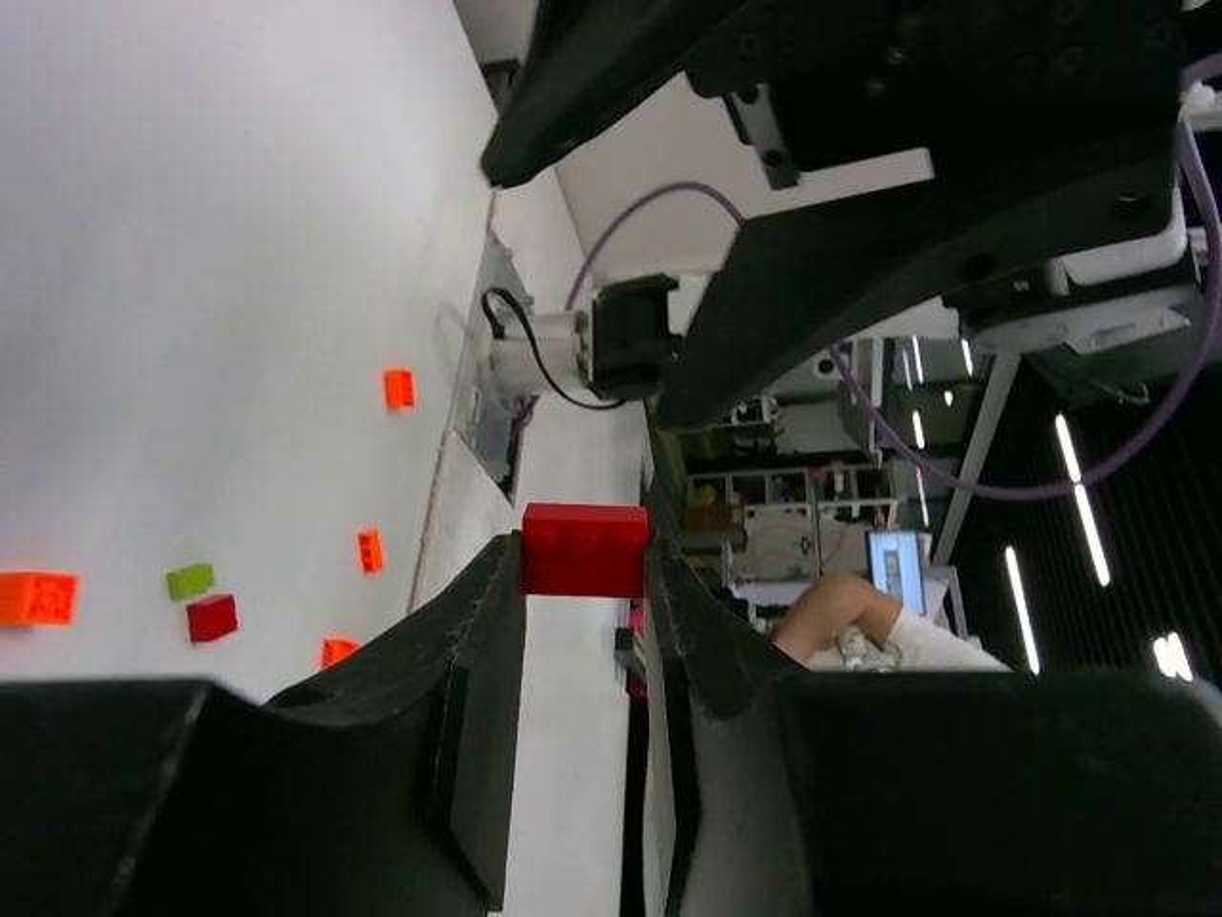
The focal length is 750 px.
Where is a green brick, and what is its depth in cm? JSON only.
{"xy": [193, 581], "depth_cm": 29.7}
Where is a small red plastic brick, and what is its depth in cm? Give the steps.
Pixel: (579, 549)
Edges: (584, 594), (586, 506)
Span in pixels = sqrt((586 - 584)**2 + (594 - 506)**2) = 88 px
Actual span ~ 1.7 cm
Depth = focal length * actual span / span in pixels = 750 * 1.7 / 88 = 14.5 cm
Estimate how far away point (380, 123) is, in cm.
47.4
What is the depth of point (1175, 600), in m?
3.399
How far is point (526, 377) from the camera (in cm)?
60.6
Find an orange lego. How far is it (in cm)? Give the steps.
Pixel: (35, 597)
Edges: (37, 623), (39, 571)
Span in pixels = sqrt((39 - 37)**2 + (623 - 571)**2) = 52 px
Actual span ~ 1.6 cm
Depth = focal length * actual span / span in pixels = 750 * 1.6 / 52 = 23.1 cm
